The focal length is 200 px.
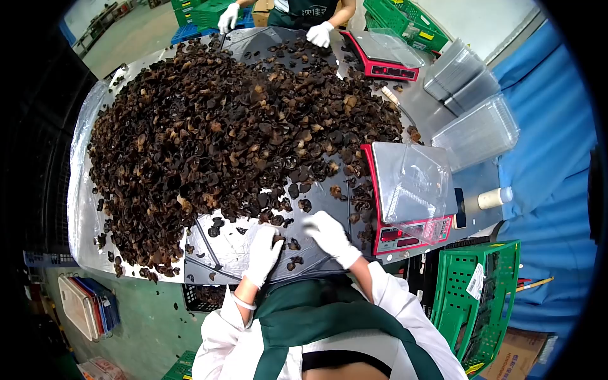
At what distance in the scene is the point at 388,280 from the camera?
1.233 feet

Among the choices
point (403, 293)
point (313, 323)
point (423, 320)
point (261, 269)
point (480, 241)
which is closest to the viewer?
point (313, 323)

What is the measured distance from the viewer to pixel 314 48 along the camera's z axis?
0.686m

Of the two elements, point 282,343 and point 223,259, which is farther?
point 223,259

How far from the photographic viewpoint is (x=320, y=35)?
599 millimetres

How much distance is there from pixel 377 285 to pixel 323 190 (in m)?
0.301

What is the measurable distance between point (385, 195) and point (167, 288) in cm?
164.1

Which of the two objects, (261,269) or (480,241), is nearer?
(261,269)

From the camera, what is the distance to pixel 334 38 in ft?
2.560

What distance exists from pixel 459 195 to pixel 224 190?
0.867 meters

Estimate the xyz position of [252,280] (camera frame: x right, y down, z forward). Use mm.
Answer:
(-121, 199, 410)

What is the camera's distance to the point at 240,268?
488 mm

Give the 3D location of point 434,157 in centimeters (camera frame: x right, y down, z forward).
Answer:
(41.1, -11.9, 51.4)

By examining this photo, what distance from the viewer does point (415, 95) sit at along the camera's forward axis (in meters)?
0.799

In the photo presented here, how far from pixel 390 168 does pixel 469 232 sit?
0.560 metres

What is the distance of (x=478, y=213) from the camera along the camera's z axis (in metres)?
0.639

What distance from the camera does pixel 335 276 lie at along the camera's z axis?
0.505 meters

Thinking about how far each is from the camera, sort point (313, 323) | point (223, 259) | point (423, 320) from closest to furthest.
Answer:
1. point (313, 323)
2. point (423, 320)
3. point (223, 259)

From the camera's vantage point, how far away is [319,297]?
0.371 meters

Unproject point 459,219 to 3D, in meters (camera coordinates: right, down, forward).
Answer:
(0.620, 0.100, 0.596)

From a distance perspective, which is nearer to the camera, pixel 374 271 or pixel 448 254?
pixel 374 271

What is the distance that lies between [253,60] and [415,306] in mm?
966

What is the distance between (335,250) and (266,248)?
0.163 metres
